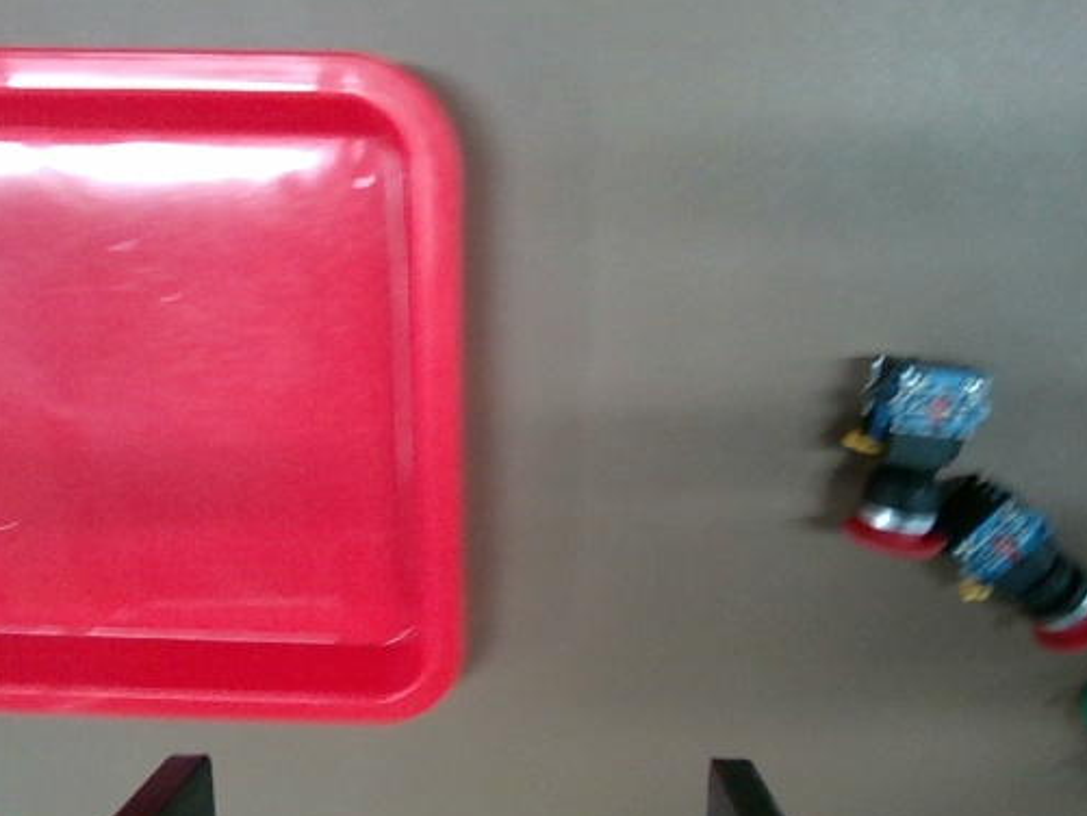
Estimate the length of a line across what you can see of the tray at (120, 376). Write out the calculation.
True span ≈ 26.5 cm
Edge pixels: (139, 53), (139, 715)
Apparent span = 715 − 53 = 662 px
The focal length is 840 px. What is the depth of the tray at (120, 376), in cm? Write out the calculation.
Distance from the camera = focal length × true span ÷ apparent span = 840 × 26.5 ÷ 662 = 33.6 cm
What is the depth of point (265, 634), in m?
0.387
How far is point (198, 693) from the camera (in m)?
0.369
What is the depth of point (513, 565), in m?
0.374
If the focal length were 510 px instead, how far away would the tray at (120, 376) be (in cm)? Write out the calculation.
Distance from the camera = focal length × true span ÷ apparent span = 510 × 26.5 ÷ 662 = 20.4 cm
